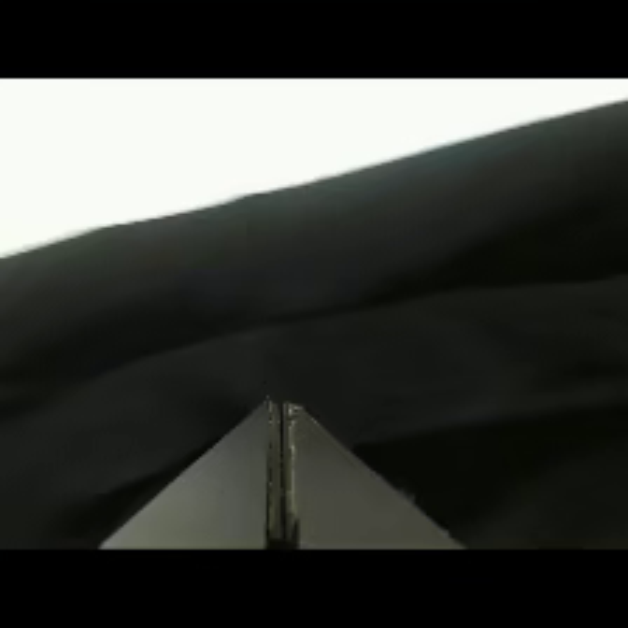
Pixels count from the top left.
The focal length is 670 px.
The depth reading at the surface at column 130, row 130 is 28.0 centimetres.
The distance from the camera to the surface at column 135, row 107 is 28.1 centimetres.
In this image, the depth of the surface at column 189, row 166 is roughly 29.3 centimetres.
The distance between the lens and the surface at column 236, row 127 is 30.7 centimetres.
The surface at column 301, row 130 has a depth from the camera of 32.7 centimetres.
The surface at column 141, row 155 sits 28.2 centimetres from the camera.
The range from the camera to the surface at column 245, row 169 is 30.8 centimetres.
